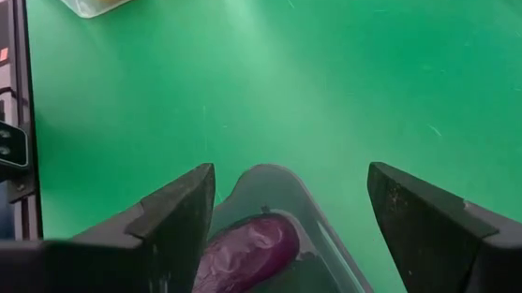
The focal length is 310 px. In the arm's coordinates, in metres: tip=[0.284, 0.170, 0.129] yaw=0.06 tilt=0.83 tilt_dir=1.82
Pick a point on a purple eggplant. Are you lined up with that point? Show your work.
Purple eggplant: at (252, 249)
Spot straight below the gripper: (314, 208)
Gap right in the image ≈ -0.046 m
Gap up in the image ≈ -0.017 m
Image right, in the arm's axes = (cos(yaw), sin(yaw)) = (cos(0.06), sin(0.06)) = (0.998, 0.060)
Image up, in the arm's axes = (-sin(yaw), cos(yaw)) = (-0.060, 0.998)
Move = gap right * image right + gap up * image up = -0.046 * (0.998, 0.060) + (-0.017) * (-0.060, 0.998) = (-0.045, -0.020) m
New position = tip + move = (0.284, 0.170) + (-0.045, -0.020) = (0.239, 0.150) m
Distance to move = sqrt((-0.045)^2 + (-0.020)^2) = 0.049 m
Lined up (within 0.02 m)? 0.049 >= 0.02, so no
